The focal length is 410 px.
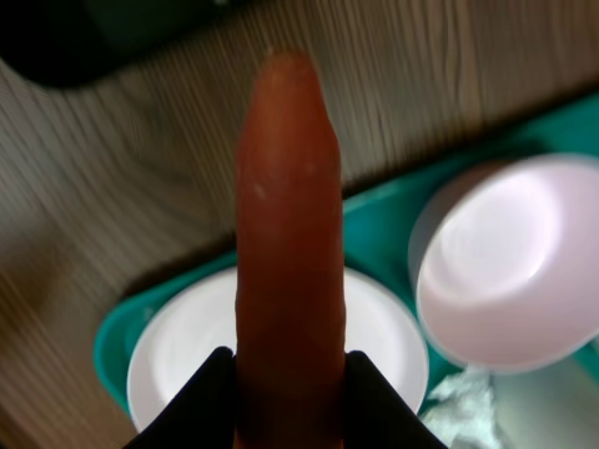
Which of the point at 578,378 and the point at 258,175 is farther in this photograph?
the point at 578,378

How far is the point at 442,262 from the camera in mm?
246

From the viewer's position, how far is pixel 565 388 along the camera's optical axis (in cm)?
25.4

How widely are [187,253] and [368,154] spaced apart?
0.383ft

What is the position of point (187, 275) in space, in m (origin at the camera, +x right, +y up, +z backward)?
(-0.064, -0.029, -0.231)

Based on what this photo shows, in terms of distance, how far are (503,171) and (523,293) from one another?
4.05 inches

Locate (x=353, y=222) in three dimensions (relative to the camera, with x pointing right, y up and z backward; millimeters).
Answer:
(31, 1, -233)

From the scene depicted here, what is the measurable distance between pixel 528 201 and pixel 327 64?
0.140 metres

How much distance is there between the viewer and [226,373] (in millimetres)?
79

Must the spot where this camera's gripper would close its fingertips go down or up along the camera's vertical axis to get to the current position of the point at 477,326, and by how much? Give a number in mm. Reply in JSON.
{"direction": "down", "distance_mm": 27}

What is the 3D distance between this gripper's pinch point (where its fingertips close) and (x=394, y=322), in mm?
170

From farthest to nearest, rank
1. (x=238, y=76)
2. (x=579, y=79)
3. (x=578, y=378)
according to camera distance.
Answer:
(x=578, y=378)
(x=579, y=79)
(x=238, y=76)

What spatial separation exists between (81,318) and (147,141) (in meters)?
0.119

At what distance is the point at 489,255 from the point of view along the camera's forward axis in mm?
249

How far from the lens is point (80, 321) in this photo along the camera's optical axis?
0.793 ft

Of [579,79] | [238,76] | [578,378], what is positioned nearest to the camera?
[238,76]

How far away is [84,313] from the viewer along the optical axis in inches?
9.45

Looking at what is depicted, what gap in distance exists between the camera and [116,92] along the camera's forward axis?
195 mm

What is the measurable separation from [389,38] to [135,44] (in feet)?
0.402

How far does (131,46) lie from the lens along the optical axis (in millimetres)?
188

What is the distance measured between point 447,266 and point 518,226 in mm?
48

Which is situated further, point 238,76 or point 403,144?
point 403,144

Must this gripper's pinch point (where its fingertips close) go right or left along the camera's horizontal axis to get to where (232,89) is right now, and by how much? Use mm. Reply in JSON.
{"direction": "left", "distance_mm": 30}

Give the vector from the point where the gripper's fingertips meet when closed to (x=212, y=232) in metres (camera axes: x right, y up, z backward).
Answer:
(-0.046, 0.029, -0.134)

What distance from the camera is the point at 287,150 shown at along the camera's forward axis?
0.247ft

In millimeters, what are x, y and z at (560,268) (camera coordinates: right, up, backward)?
(154, -26, -240)
